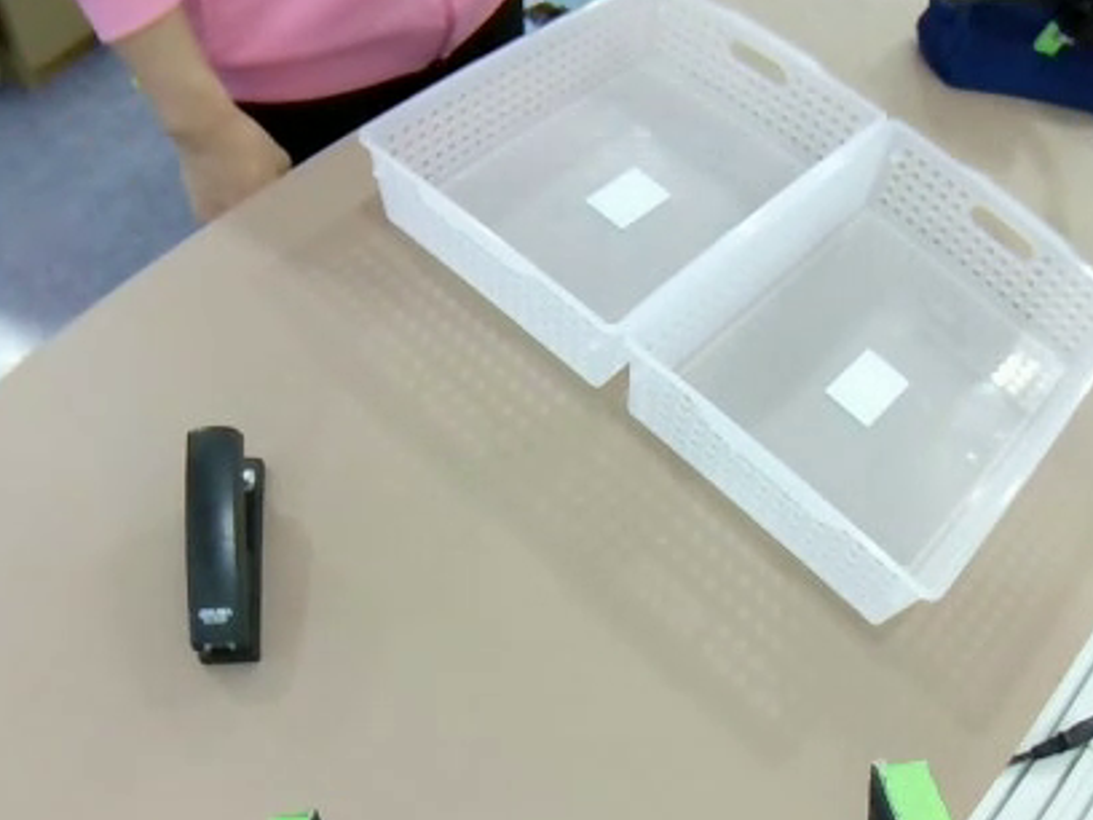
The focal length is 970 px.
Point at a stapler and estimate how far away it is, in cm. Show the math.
Pixel: (221, 545)
Endpoints: (225, 427), (225, 663)
Span in the image = 663 − 427 = 236 px
True span ≈ 12.1 cm
Depth = focal length × true span / span in the image = 970 × 12.1 / 236 = 49.7 cm
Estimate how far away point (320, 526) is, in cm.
53.0
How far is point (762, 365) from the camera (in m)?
0.588
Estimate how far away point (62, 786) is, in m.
0.461
